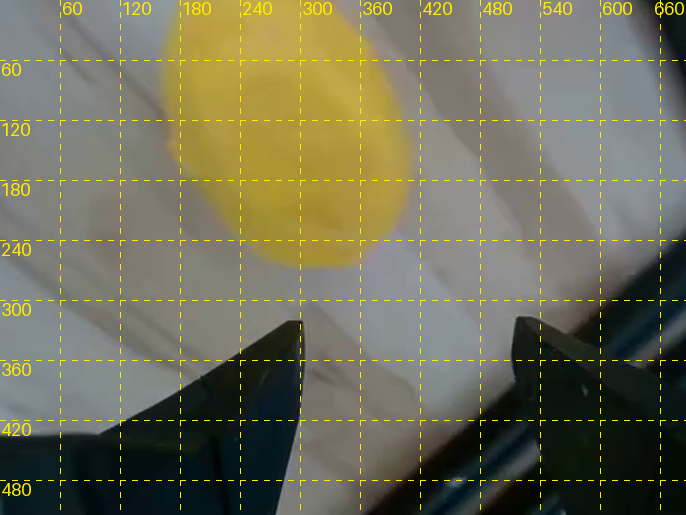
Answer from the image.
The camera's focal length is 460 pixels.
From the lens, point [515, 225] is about 206 mm away.
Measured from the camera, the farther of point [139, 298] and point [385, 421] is point [385, 421].
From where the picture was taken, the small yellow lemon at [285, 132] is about 164 mm away.
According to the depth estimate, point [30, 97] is 151 mm from the camera.
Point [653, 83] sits 200 mm from the camera.
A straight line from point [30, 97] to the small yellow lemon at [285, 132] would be 80 mm long.
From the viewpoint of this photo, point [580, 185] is 207 mm away.
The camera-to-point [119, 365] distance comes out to 184 mm.
